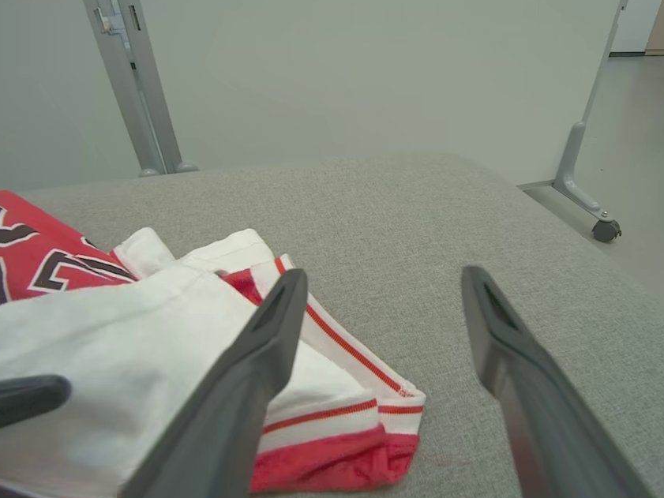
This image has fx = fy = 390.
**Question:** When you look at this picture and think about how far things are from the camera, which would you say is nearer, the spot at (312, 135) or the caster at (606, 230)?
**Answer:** The spot at (312, 135).

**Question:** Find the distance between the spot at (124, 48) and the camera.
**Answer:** About 64.1 cm.

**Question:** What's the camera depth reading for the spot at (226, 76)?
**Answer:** About 70.1 cm.

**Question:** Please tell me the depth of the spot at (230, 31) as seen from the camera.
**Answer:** About 66.2 cm.

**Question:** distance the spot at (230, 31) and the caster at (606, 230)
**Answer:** About 97.3 cm.

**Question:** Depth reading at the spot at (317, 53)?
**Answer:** About 71.0 cm.

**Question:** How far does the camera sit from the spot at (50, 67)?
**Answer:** About 63.1 cm.

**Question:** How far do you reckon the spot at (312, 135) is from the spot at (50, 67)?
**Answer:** About 43.7 cm.

